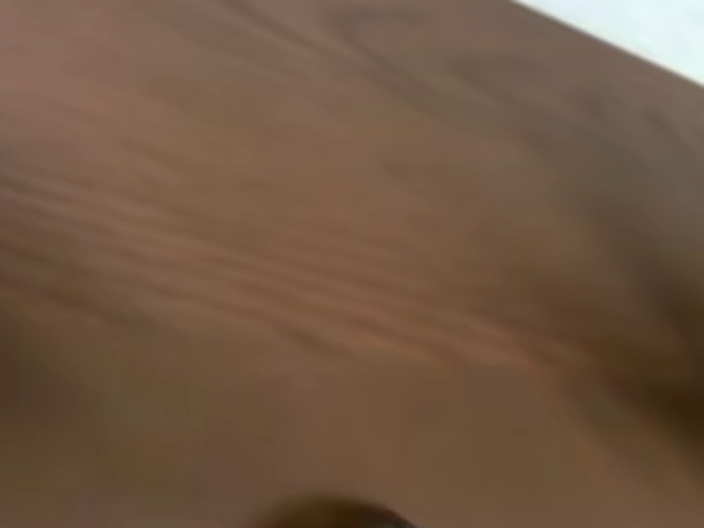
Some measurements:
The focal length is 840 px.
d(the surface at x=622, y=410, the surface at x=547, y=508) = 10.8 cm
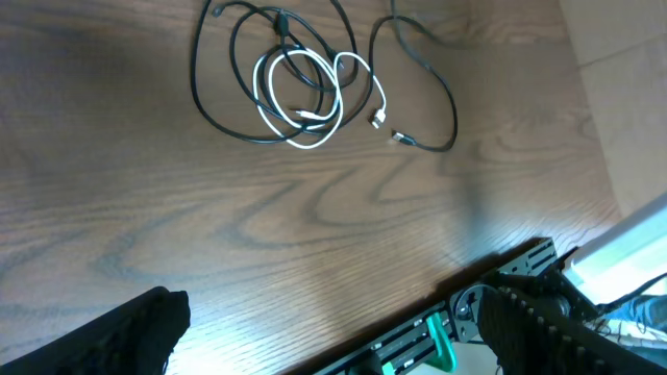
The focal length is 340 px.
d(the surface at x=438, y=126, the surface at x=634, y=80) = 55.7 cm
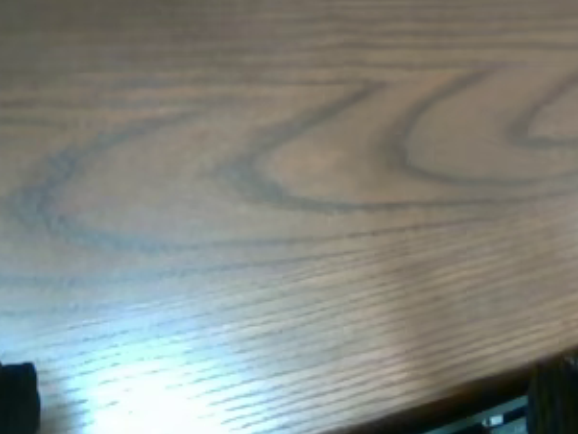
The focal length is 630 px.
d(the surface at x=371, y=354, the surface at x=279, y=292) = 7.2 cm
